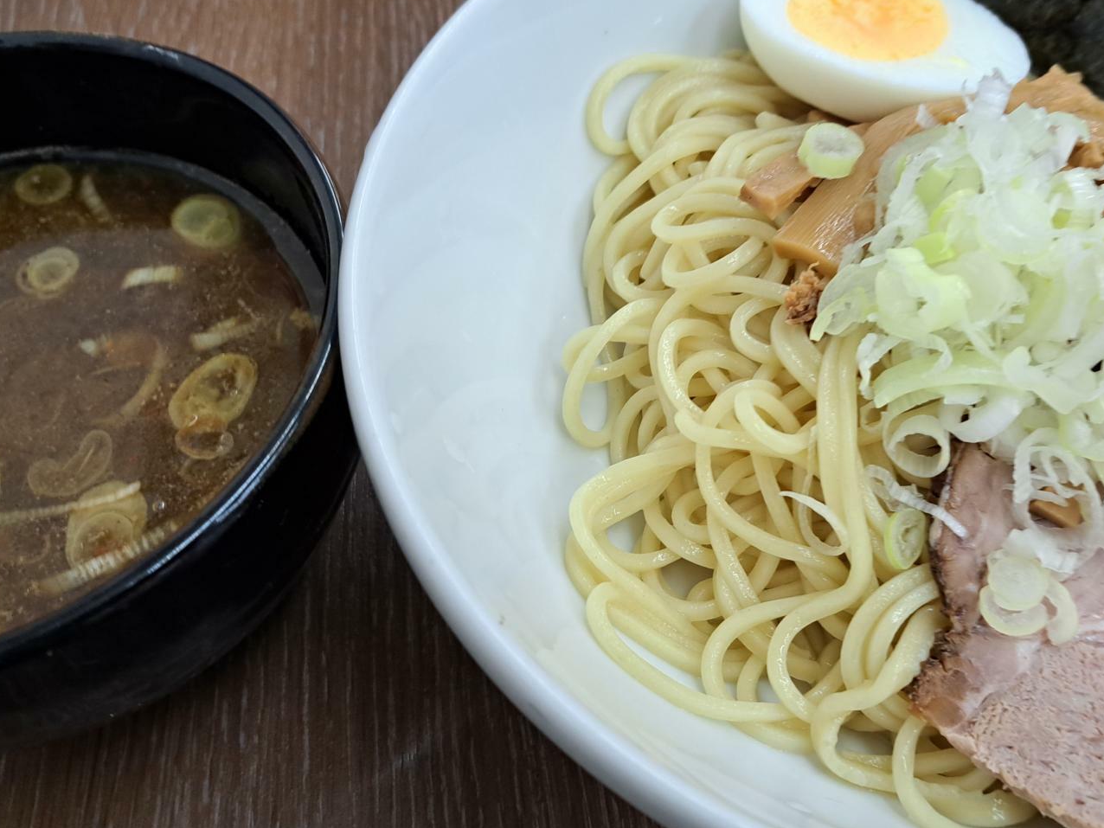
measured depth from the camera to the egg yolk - 263 millimetres
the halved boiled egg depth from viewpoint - 261 millimetres
